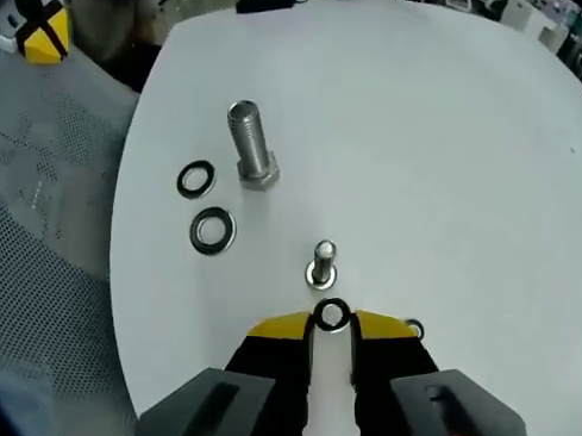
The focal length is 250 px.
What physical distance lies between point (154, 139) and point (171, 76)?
4.63 inches

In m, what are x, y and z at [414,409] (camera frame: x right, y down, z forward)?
(0.027, 0.047, 0.042)

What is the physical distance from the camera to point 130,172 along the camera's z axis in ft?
0.683

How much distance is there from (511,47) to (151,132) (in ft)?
2.460

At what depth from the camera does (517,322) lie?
0.415 ft

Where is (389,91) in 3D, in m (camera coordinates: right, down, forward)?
(0.102, -0.135, 0.229)

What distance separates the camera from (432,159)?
7.49 inches

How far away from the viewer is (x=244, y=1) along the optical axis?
1.114ft

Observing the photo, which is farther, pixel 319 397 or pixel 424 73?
pixel 424 73

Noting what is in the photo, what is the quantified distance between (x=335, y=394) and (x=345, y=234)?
0.357 ft

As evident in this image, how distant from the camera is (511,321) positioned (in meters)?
0.128

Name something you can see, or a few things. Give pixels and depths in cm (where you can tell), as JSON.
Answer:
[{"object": "larger upright bolt", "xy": [251, 143], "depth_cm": 14.8}, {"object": "small ring", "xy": [414, 330]}, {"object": "small dark washer", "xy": [332, 313], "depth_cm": 13.2}, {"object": "white table", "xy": [458, 155], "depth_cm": 19.1}, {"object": "small threaded stud", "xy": [323, 263], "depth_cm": 11.4}]

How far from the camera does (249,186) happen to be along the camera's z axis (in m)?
0.185

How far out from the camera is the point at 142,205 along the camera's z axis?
19.1 centimetres

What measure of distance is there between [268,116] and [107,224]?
0.630ft

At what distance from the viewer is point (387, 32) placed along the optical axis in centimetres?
29.3

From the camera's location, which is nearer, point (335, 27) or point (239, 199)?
point (239, 199)

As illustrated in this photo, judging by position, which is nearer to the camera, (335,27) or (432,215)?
(432,215)
